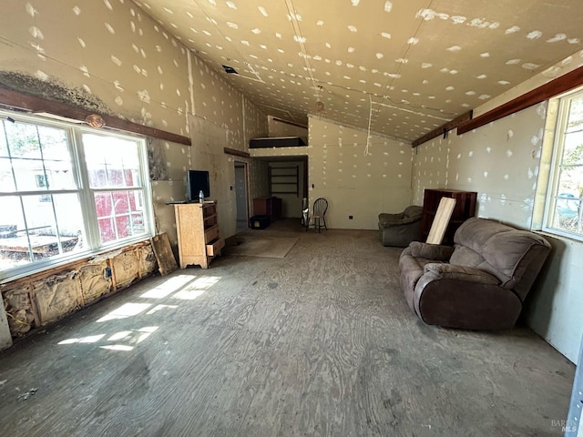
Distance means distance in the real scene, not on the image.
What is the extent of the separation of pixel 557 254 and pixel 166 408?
3.12 metres

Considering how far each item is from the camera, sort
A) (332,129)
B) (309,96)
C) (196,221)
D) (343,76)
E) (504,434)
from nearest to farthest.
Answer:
(504,434) < (343,76) < (196,221) < (309,96) < (332,129)

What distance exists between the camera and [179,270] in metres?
3.89

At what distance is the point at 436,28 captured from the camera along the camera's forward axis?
1.91m

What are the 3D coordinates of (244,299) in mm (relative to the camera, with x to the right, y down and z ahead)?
(-555, 955, 2902)

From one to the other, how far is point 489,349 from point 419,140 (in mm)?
4817

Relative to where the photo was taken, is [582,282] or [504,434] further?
[582,282]

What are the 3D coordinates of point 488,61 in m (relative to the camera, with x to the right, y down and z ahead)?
(1.73, -1.38, 2.15)

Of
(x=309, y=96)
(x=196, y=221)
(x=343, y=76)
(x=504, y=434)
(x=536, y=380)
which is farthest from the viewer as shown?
(x=309, y=96)

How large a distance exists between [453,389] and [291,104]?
19.9 ft

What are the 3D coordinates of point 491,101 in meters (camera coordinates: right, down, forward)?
(2.38, -1.39, 2.92)

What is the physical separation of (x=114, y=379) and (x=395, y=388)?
196 cm

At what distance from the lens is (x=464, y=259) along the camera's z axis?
2.66m

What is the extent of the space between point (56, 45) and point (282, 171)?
7.05m

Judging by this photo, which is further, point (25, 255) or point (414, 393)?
point (25, 255)

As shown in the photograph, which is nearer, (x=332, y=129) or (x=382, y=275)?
(x=382, y=275)

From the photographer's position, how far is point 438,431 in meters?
1.35

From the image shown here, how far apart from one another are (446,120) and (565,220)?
256 cm

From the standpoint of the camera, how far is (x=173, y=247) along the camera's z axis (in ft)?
13.3

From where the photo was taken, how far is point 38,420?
1448 millimetres

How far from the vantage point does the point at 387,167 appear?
6453 millimetres

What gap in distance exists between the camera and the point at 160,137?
3.72 metres

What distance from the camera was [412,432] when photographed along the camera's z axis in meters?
1.35
